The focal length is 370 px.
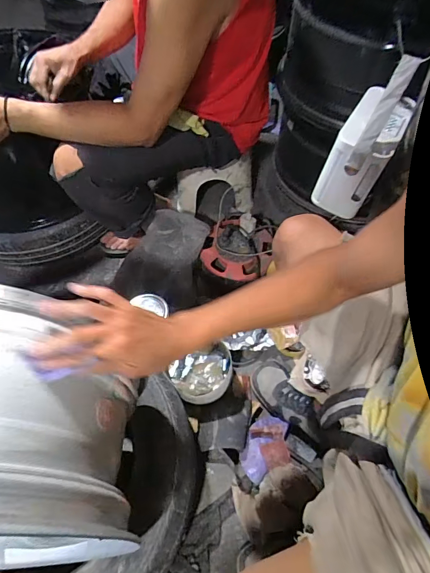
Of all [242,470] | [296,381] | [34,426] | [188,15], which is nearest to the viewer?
[34,426]

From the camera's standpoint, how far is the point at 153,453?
0.628 m

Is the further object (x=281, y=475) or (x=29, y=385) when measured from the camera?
(x=281, y=475)

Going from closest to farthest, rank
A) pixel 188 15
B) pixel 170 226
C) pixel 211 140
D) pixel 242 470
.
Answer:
pixel 188 15, pixel 242 470, pixel 211 140, pixel 170 226

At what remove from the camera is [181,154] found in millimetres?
841

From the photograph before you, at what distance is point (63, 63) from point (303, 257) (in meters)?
0.630

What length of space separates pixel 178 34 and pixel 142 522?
2.497ft

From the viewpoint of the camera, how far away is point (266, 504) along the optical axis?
0.671m

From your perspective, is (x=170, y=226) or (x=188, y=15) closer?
(x=188, y=15)

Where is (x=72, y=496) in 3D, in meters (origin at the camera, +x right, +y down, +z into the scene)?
(-0.144, 0.213, 0.370)

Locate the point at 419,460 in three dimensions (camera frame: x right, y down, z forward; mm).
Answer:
(182, 155, 327)

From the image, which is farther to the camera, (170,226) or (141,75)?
(170,226)

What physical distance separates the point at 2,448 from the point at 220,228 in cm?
75.4

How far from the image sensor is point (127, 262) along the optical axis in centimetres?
95.2

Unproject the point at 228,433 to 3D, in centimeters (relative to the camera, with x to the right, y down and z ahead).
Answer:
(2.8, 30.4, 76.0)

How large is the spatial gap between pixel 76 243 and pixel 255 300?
2.334ft

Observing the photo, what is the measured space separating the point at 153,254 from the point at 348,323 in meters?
0.552

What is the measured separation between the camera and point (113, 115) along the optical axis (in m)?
0.651

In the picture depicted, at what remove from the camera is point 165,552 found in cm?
58.4

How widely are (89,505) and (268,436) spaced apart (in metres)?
0.472

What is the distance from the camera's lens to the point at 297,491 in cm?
69.7

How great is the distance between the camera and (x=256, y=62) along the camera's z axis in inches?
28.68

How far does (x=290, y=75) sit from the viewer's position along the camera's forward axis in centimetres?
95.2
